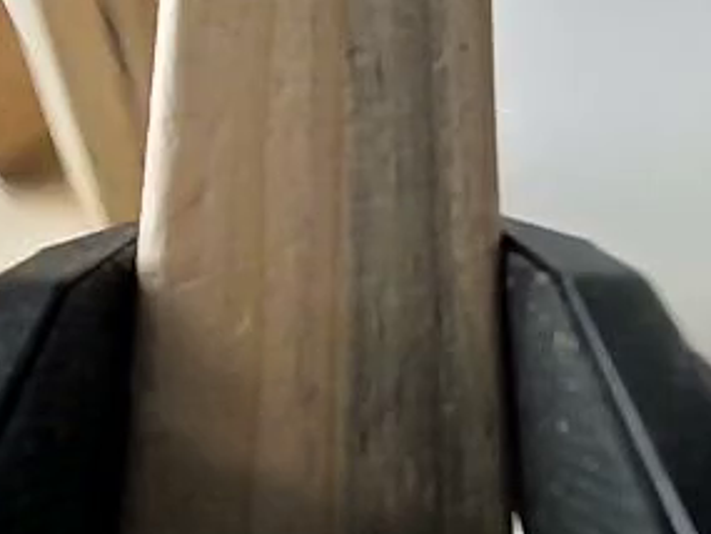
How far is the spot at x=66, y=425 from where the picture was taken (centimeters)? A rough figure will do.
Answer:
7 centimeters
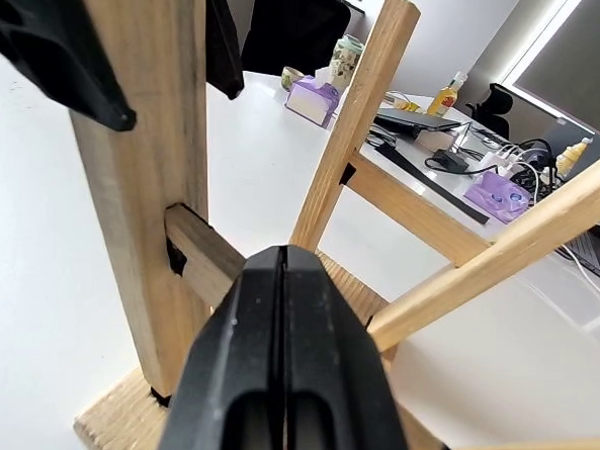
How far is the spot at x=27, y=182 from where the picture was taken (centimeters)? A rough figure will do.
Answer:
26 centimeters
